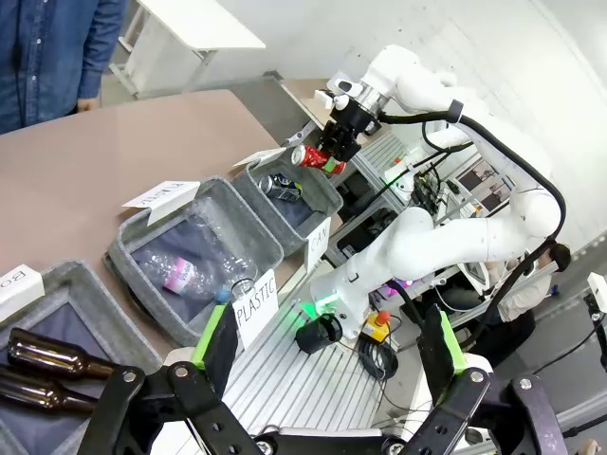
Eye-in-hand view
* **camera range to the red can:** 0.81 metres
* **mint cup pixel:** no mint cup in view
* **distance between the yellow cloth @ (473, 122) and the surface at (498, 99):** not in the image
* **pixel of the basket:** (322, 202)
